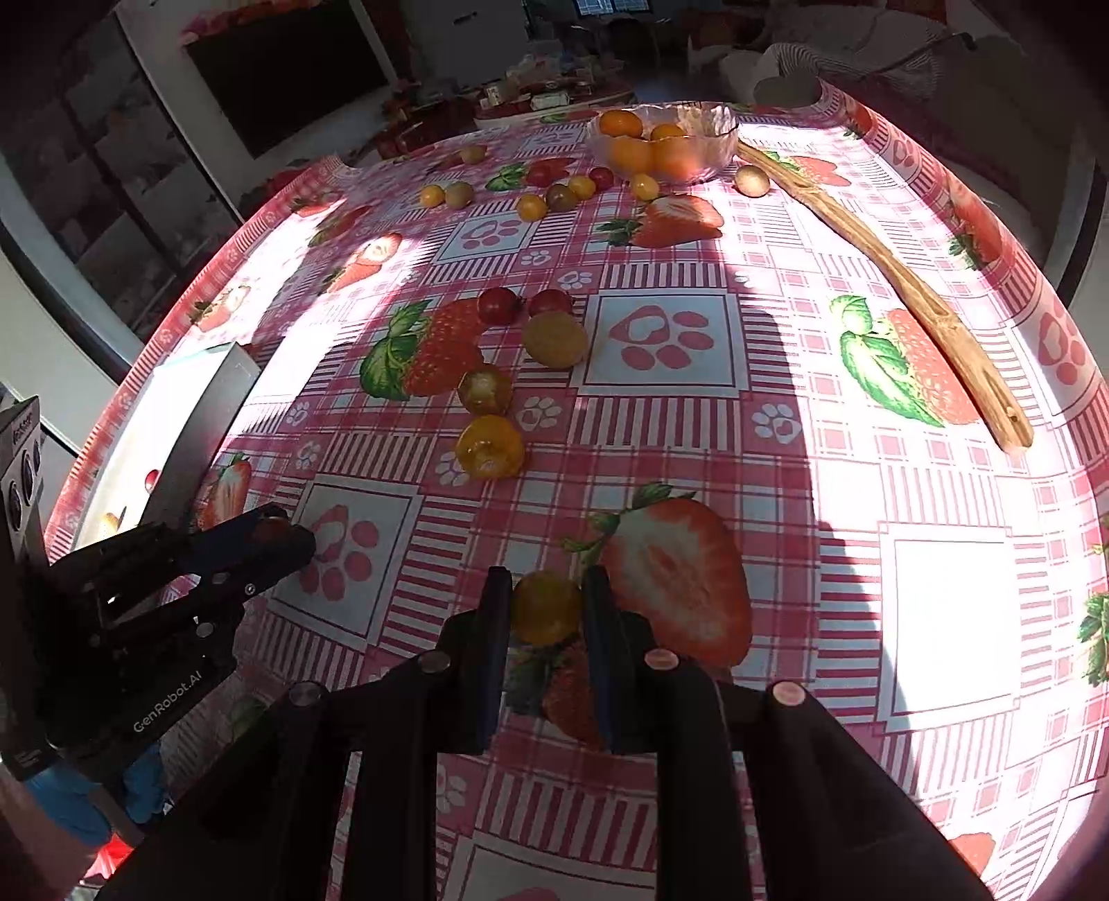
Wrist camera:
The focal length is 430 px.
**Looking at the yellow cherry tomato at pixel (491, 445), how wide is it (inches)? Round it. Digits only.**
1

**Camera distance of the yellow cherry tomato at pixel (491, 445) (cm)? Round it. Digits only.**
15

